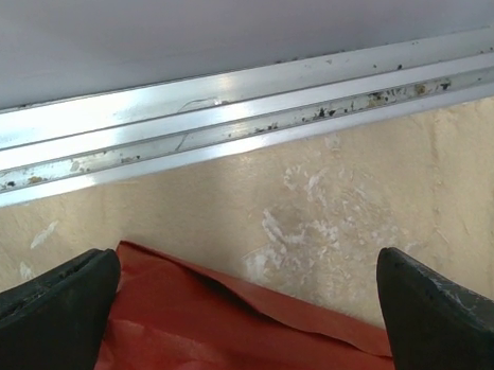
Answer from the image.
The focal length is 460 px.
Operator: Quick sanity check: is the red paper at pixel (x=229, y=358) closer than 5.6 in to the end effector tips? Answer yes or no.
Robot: Yes
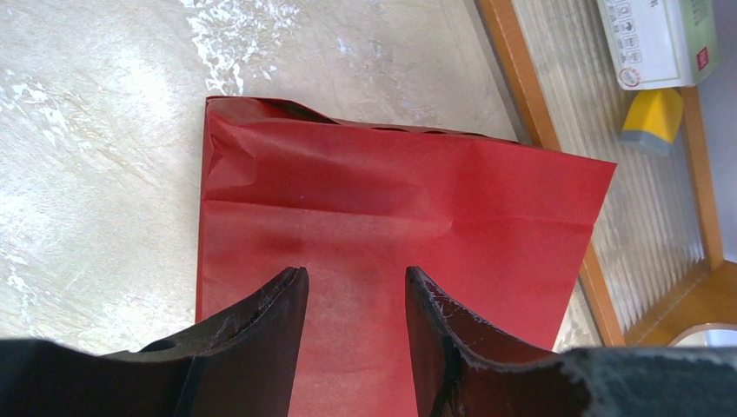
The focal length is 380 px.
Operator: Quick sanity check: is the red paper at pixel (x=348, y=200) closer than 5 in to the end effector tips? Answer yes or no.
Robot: Yes
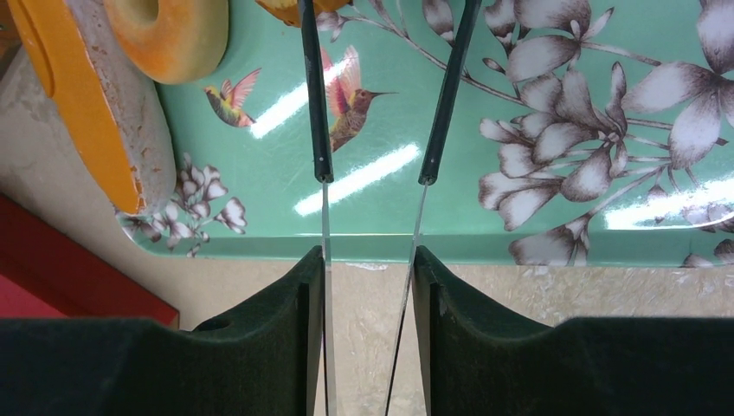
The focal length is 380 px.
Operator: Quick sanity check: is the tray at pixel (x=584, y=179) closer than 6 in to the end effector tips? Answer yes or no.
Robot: Yes
